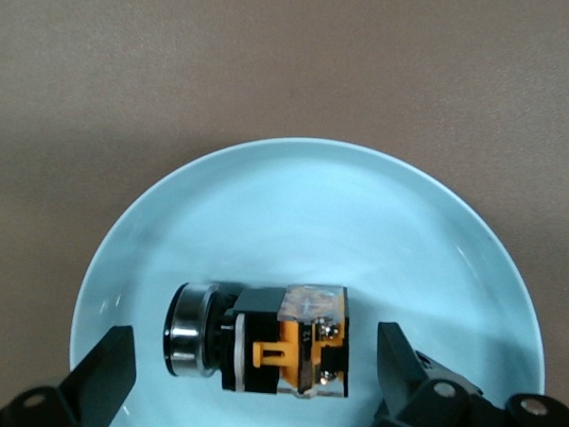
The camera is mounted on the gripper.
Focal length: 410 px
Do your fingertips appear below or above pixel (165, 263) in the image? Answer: Below.
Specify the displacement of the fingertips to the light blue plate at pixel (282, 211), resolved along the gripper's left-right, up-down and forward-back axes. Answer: 0.010 metres right, 0.047 metres up, 0.011 metres forward.
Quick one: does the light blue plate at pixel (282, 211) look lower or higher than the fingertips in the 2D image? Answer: Higher.
